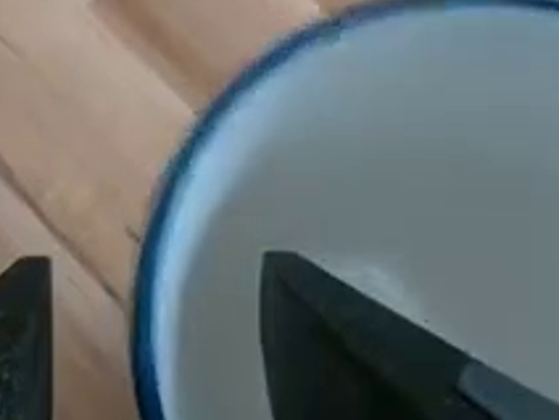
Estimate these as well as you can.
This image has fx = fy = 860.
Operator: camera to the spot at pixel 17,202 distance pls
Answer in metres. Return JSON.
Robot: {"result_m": 0.199}
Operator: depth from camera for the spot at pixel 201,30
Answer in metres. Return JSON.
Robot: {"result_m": 0.217}
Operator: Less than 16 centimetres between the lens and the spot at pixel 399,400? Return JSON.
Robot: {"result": true}
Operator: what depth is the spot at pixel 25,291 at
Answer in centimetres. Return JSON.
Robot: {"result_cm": 8.7}
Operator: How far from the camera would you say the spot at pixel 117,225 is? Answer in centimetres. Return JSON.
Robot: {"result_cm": 20.2}
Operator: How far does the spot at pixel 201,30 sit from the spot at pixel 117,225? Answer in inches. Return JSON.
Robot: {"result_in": 2.2}
